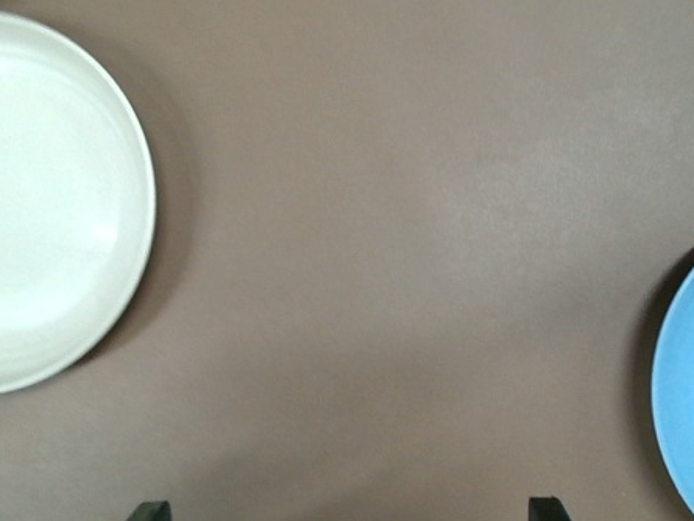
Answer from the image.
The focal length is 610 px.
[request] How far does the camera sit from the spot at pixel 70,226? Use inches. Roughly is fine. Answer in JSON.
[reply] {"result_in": 13}
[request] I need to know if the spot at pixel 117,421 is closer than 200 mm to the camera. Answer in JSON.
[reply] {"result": false}
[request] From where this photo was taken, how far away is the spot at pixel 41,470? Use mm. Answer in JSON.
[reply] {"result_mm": 337}
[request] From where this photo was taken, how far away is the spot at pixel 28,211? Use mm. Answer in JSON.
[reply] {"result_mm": 341}
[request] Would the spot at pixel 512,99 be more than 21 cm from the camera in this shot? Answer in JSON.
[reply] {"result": true}
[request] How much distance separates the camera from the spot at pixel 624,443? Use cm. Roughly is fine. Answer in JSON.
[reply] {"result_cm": 30}
